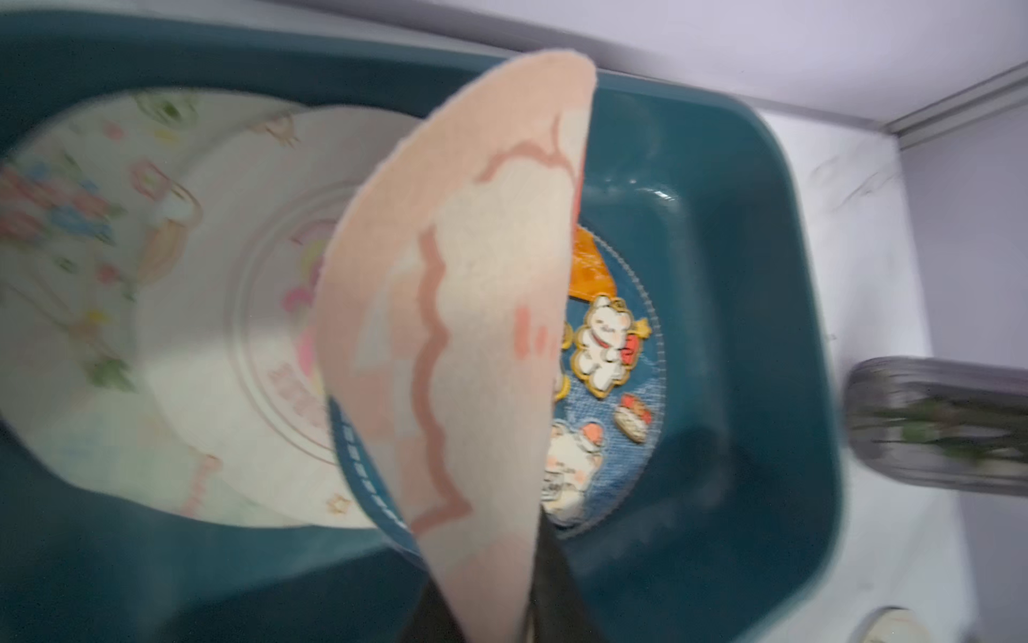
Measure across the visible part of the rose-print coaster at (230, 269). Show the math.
Real span: about 13.3 cm
Opposite edges: (244, 495), (287, 122)
Span in the image = sqrt((287 - 244)^2 + (495 - 122)^2) = 375 px
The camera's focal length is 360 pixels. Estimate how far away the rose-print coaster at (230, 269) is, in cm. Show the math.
Depth = focal length * real span / span in the image = 360 * 13.3 / 375 = 12.8 cm
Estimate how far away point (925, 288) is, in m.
0.407
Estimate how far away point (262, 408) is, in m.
0.143
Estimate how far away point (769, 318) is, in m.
0.226
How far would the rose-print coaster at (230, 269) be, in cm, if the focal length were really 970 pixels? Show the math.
Depth = focal length * real span / span in the image = 970 * 13.3 / 375 = 34.4 cm
